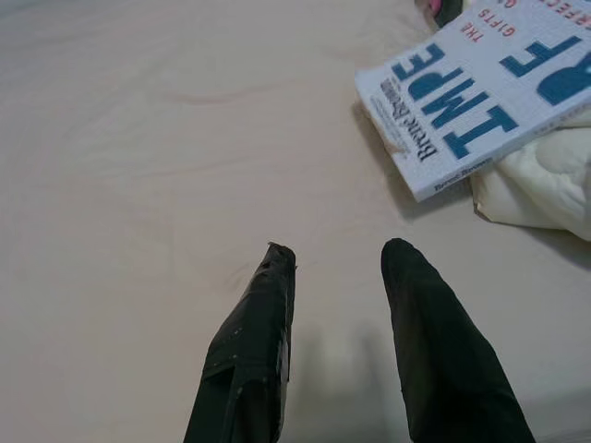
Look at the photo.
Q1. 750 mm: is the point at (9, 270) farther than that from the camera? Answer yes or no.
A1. no

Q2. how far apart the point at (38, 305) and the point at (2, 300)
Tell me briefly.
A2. Somewhere around 42 mm.

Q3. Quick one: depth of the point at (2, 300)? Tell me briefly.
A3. Maybe 332 mm.

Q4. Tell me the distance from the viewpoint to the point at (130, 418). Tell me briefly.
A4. Estimated at 251 mm.

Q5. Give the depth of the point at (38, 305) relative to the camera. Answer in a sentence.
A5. I'd estimate 320 mm.

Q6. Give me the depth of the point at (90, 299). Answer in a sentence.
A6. The depth is 310 mm.

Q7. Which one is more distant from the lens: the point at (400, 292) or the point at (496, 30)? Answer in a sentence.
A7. It's the point at (496, 30).

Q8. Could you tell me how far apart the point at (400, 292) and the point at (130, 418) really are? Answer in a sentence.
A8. The distance is about 243 mm.

